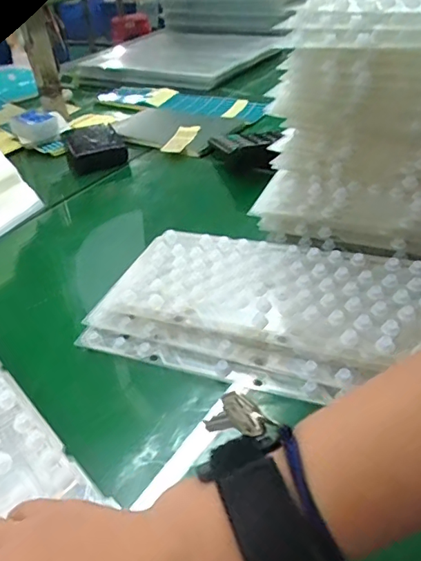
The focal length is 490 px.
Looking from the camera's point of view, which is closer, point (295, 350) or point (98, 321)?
point (295, 350)

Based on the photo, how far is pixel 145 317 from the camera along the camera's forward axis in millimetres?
413

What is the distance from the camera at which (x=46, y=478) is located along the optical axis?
0.294 meters

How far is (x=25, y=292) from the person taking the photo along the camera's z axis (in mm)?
982

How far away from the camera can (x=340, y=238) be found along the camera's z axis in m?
0.476

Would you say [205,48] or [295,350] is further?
[205,48]

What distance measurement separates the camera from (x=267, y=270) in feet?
1.433

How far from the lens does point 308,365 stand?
368 millimetres

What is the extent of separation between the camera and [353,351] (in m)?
0.359

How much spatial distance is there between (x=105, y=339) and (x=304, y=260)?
7.38 inches

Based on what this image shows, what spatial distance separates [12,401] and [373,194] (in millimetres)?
346

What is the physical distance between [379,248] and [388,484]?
1.063 ft

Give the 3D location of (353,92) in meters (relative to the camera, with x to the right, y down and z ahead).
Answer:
(0.109, -0.144, 0.380)

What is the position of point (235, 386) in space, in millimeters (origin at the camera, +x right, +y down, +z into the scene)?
(18, 80, 373)

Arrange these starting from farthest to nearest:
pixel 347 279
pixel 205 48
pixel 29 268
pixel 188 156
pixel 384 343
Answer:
pixel 205 48
pixel 29 268
pixel 188 156
pixel 347 279
pixel 384 343

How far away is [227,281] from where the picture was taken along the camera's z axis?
16.79 inches

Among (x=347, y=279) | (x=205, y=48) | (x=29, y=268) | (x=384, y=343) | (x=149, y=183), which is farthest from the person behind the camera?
(x=205, y=48)

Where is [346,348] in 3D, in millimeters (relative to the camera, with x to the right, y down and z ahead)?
(97, 49, 361)

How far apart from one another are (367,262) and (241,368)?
149mm

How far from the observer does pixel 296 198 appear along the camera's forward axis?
18.69 inches

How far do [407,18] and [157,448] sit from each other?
352 millimetres

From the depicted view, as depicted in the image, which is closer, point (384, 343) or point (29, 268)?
point (384, 343)

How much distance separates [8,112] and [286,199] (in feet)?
2.177
